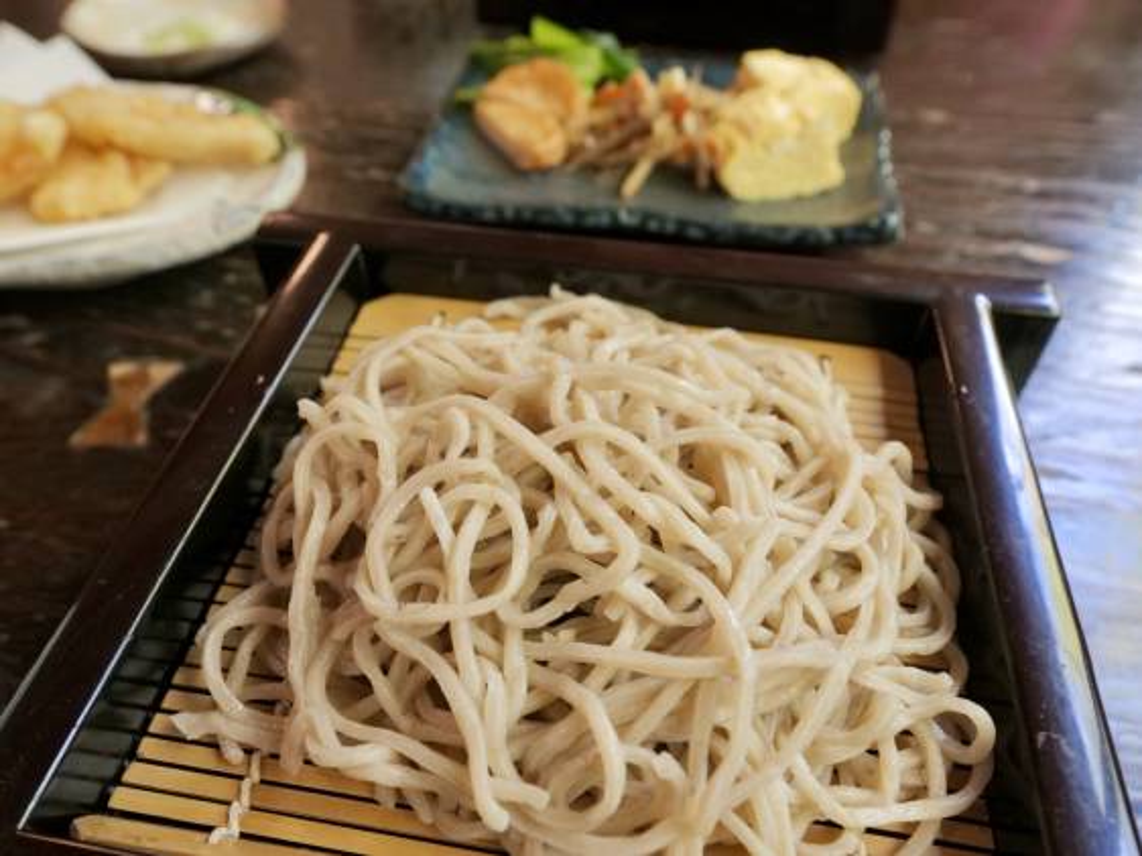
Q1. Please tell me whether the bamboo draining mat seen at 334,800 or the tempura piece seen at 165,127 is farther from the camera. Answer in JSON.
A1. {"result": "tempura piece"}

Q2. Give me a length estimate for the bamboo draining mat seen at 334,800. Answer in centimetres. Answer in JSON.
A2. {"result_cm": 20.6}

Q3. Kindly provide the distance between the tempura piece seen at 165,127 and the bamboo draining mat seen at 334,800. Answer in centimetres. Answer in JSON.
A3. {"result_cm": 27.3}

